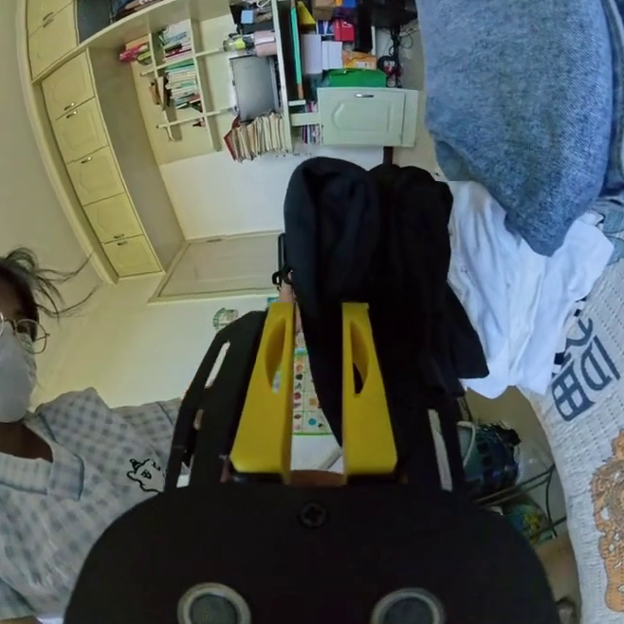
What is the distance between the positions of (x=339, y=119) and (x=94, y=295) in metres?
2.85

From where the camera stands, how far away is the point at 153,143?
1977 millimetres

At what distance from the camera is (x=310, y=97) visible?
4.815 ft

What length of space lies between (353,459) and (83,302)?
10.401ft

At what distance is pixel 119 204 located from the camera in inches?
73.85

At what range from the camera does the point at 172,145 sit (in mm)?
2011

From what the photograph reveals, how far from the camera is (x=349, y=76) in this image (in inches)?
54.63

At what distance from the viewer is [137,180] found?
6.284 feet

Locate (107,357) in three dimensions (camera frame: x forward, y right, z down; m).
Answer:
(1.688, -1.572, 0.353)

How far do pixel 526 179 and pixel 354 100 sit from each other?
5.885 feet

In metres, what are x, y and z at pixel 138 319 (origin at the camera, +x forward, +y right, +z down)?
(1.978, -1.458, 0.061)

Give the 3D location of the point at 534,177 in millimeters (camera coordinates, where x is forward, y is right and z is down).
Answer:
(128, 151, -91)

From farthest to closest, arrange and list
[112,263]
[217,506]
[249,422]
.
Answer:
[112,263] → [249,422] → [217,506]

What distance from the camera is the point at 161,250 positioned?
2.43 meters

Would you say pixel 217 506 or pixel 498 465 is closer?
pixel 217 506

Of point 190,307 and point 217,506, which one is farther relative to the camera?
point 190,307

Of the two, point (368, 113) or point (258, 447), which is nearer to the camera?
point (258, 447)

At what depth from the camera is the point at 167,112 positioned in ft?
5.60

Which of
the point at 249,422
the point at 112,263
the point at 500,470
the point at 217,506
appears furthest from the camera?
the point at 112,263

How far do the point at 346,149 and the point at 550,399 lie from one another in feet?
7.55

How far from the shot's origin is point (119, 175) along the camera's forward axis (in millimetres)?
1681

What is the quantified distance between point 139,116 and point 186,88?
22.14 inches

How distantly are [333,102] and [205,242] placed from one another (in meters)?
2.05
